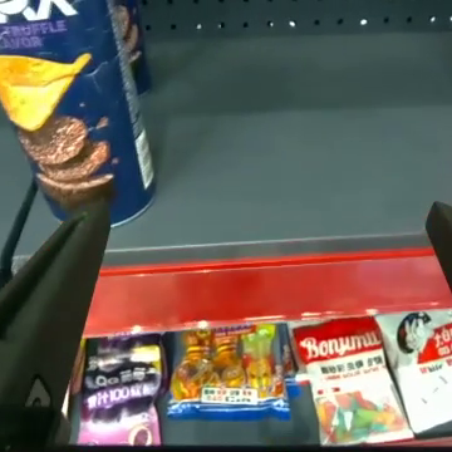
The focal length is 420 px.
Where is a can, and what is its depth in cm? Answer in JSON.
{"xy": [53, 48], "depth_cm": 16.7}
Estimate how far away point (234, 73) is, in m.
0.370
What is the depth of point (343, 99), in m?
0.338
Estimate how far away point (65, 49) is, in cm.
16.8
